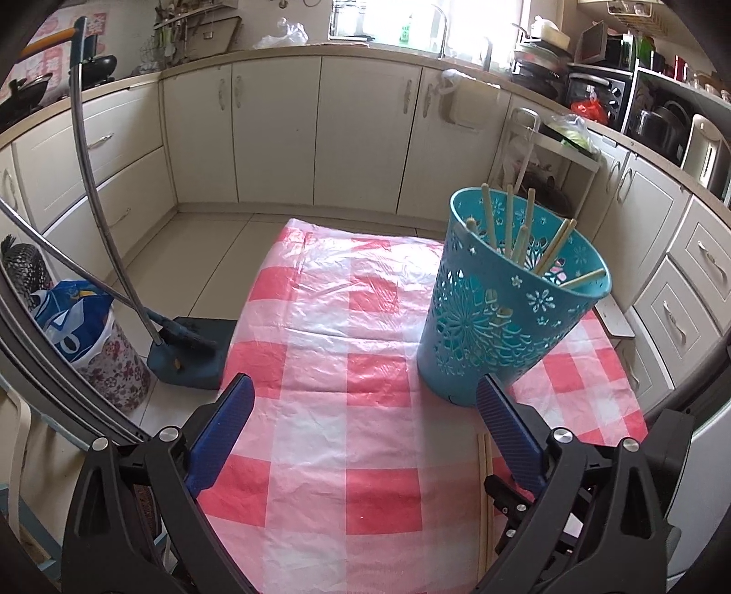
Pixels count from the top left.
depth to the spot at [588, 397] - 0.241 metres.
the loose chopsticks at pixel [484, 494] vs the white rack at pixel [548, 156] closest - The loose chopsticks.
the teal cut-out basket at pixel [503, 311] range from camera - 0.149 metres.
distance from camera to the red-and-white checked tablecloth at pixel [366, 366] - 0.257 metres.
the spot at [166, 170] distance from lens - 1.000 metres.
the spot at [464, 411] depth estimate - 0.232 metres.
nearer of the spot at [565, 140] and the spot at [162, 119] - The spot at [565, 140].
